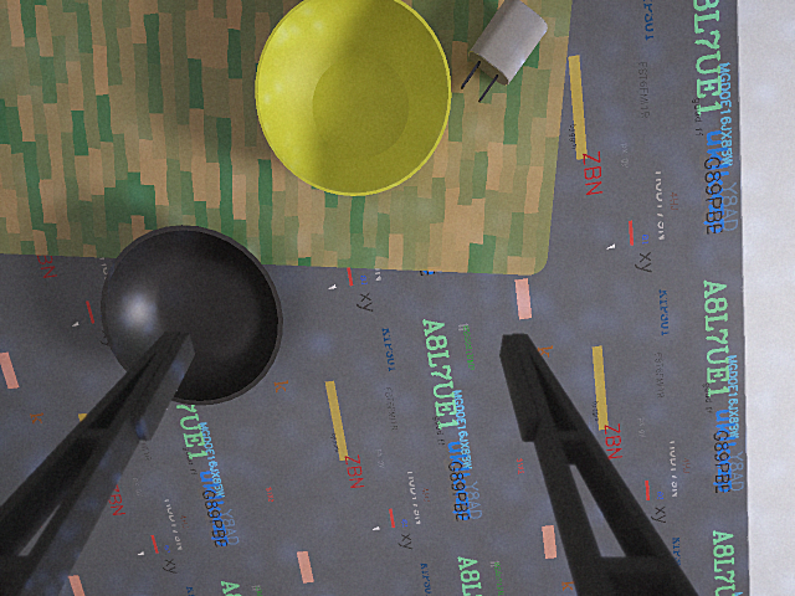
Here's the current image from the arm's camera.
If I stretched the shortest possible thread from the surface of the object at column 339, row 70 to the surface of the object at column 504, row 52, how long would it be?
1.5 cm
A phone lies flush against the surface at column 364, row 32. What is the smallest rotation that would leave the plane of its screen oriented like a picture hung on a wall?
46 degrees
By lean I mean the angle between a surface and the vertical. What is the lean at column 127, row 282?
30 degrees
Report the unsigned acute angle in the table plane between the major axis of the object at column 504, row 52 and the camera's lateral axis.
54 degrees
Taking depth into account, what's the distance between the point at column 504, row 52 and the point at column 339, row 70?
9.5 cm
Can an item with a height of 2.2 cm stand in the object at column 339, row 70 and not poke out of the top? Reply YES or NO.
YES
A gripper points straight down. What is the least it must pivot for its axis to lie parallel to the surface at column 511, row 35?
90 degrees
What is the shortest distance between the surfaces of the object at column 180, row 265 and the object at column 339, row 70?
5.2 cm
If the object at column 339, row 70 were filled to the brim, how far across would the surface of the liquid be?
10.0 cm
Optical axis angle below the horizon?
78 degrees
